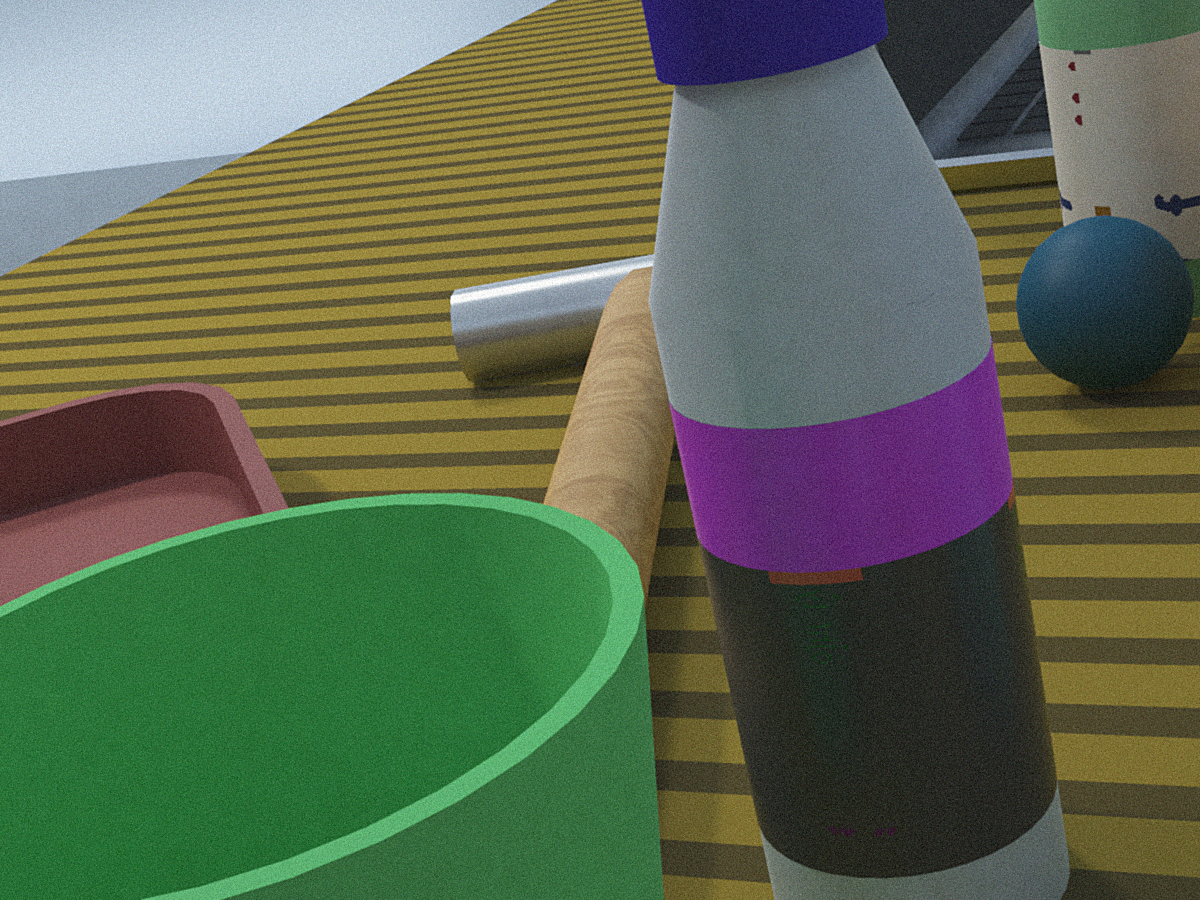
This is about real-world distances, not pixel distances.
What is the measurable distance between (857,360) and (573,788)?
0.090 metres

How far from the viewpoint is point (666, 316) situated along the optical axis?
10.17 inches

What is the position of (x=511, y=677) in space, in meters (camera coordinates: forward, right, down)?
(0.228, -0.010, 0.026)

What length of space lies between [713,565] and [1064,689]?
9.8 centimetres

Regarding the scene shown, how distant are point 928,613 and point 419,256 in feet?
1.602

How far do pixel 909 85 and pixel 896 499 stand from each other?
1.432ft

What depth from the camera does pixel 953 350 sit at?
0.253 m

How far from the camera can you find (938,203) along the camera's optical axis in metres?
0.253

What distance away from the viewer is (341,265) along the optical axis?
0.740m

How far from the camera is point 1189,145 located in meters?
0.482

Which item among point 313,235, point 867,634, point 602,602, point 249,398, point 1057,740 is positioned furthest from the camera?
point 313,235

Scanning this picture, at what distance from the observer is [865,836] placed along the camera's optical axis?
0.272 metres

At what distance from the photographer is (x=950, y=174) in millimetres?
648

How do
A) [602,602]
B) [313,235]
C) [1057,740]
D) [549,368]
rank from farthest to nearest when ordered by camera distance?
[313,235], [549,368], [1057,740], [602,602]

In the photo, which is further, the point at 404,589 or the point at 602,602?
the point at 404,589

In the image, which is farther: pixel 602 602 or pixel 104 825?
pixel 104 825

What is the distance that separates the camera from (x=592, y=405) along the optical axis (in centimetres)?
45.3

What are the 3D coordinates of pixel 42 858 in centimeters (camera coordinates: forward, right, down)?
(22.5, -6.3, 4.6)

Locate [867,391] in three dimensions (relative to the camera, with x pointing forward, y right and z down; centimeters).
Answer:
(24.9, 3.3, -0.7)

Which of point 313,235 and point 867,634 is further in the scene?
point 313,235

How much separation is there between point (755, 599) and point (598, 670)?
88 millimetres

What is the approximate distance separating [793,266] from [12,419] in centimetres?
34.5

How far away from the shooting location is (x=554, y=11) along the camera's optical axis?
1.252m
